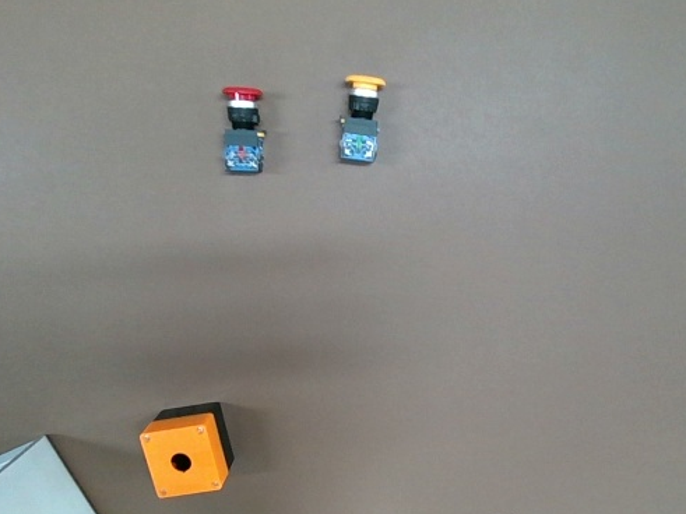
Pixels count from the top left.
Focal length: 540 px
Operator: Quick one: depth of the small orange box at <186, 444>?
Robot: 57cm.
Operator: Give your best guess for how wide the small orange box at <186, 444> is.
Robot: 9cm.
